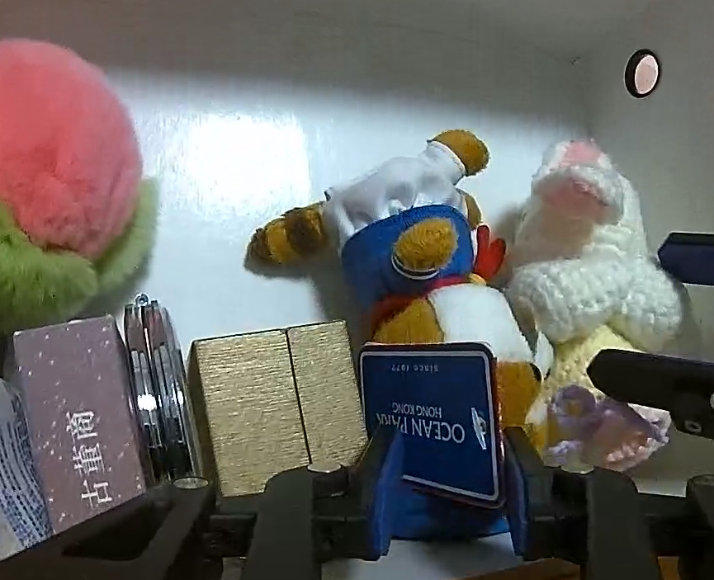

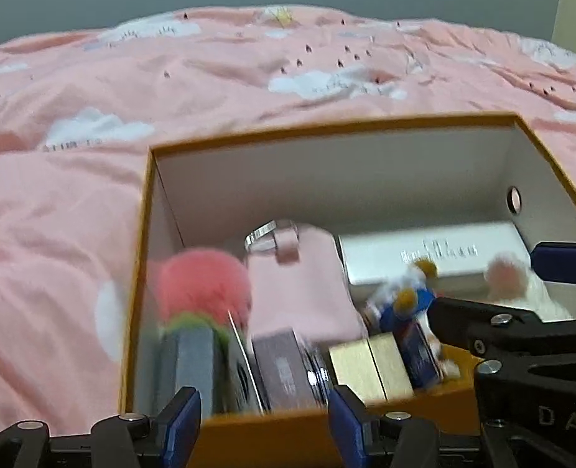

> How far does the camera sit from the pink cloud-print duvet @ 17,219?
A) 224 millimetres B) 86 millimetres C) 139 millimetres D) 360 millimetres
D
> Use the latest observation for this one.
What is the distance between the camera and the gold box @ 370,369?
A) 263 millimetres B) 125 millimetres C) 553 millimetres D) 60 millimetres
A
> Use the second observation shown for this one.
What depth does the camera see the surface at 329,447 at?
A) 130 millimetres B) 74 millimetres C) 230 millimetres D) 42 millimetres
C
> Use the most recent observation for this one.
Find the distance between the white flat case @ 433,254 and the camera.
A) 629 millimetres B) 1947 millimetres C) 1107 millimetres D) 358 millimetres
D
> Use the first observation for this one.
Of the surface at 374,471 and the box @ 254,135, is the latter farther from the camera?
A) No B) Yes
B
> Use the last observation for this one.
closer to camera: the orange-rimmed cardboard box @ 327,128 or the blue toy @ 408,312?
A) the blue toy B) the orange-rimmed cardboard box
A
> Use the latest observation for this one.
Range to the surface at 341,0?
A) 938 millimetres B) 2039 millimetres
B
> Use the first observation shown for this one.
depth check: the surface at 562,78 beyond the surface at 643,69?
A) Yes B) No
A
